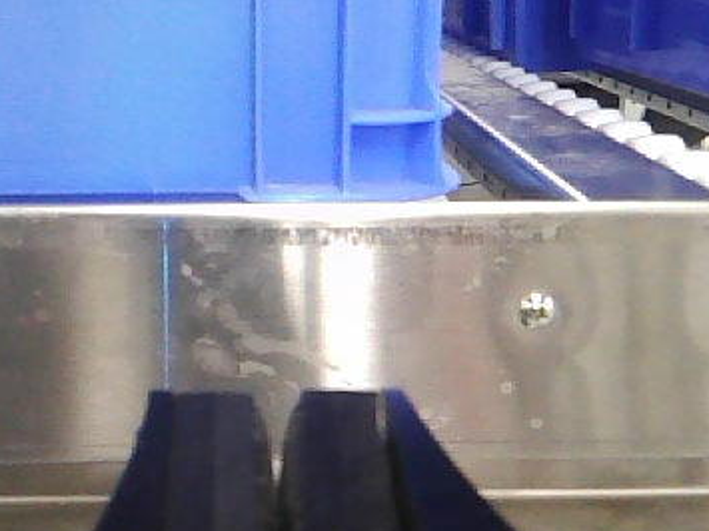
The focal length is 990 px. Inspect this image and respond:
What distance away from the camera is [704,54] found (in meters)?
0.493

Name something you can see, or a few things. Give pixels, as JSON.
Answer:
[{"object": "roller track", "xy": [588, 122]}]

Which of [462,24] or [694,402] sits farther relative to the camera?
[462,24]

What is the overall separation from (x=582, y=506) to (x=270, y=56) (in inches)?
5.80

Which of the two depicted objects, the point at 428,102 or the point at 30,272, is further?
the point at 428,102

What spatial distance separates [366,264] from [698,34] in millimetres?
324

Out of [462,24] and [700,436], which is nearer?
[700,436]

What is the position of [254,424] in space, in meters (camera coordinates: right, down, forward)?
(-0.011, 0.017, 0.107)

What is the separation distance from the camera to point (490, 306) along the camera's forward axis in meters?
0.247

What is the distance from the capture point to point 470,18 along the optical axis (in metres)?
0.760

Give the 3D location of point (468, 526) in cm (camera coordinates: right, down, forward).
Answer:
(1.0, 2.2, 8.8)

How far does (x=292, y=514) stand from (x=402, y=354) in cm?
15.5

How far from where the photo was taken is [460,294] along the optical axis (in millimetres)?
246

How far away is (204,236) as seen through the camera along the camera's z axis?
0.769 feet

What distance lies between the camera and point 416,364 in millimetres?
250

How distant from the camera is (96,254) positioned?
0.760 feet

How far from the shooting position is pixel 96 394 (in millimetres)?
242
